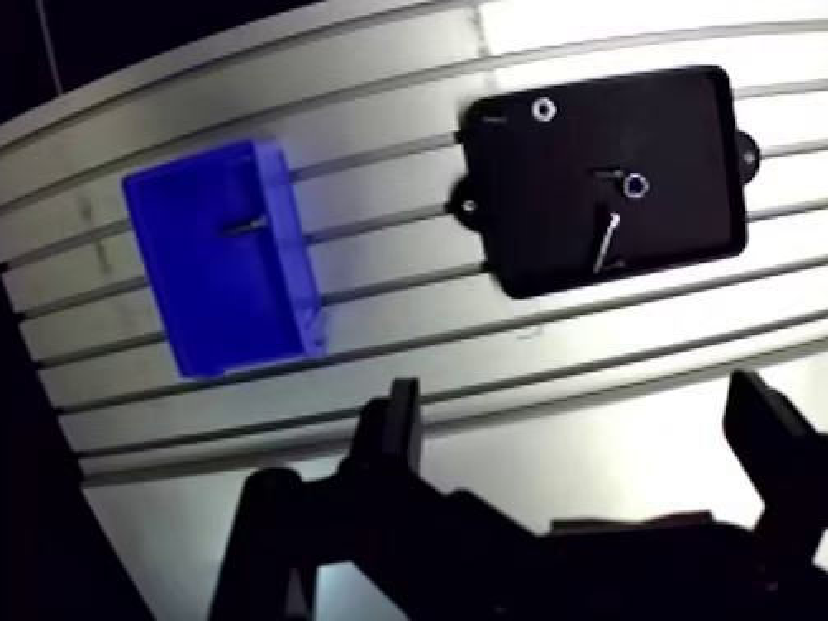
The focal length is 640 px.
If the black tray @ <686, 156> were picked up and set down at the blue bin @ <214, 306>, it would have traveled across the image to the left.
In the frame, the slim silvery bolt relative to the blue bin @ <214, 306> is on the right.
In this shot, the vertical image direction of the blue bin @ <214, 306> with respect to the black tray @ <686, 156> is down.
